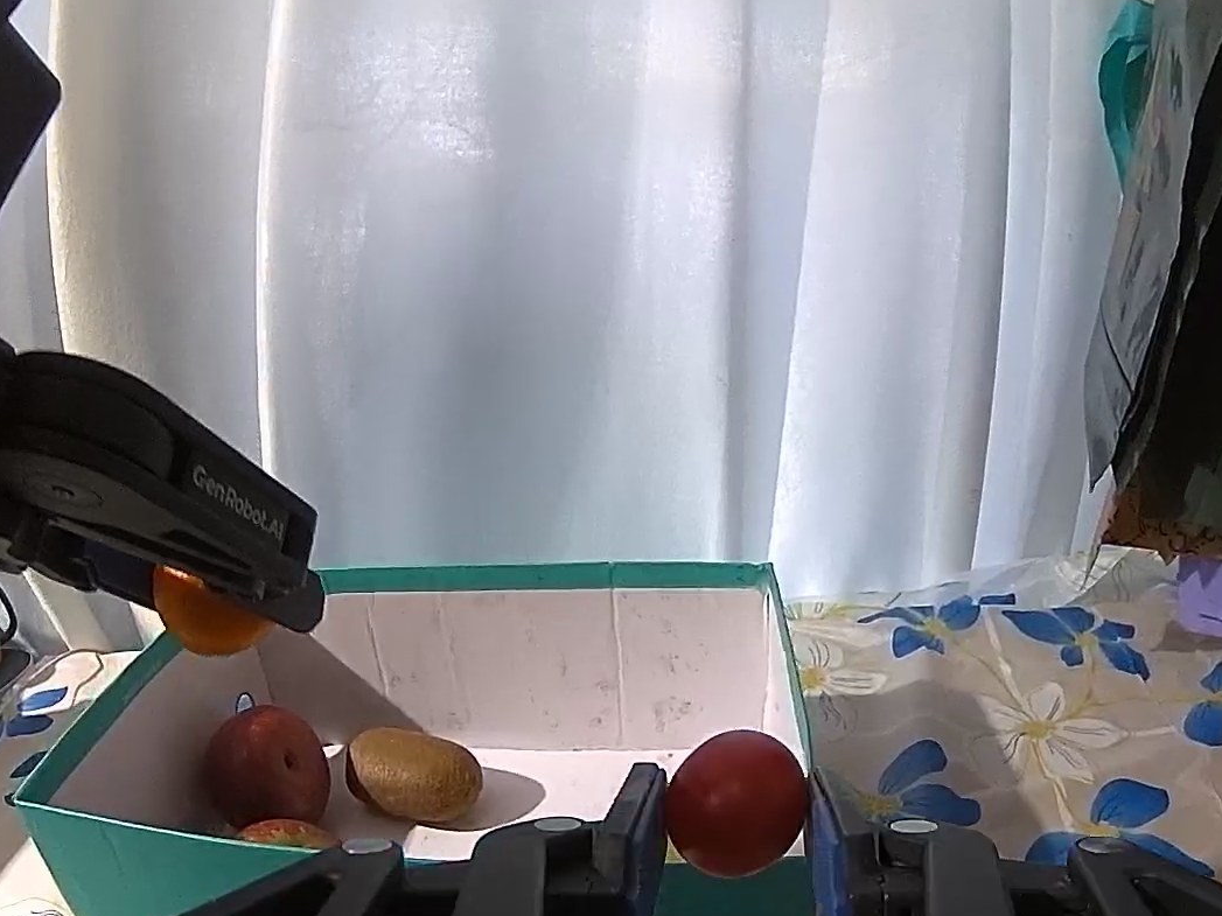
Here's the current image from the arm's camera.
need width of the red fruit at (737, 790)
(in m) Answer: 0.023 metres
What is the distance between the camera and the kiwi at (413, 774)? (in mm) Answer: 379 millimetres
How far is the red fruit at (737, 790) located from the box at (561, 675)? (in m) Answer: 0.319 metres
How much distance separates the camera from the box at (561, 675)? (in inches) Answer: 17.1 inches
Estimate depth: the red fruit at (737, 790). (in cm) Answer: 12.8 centimetres
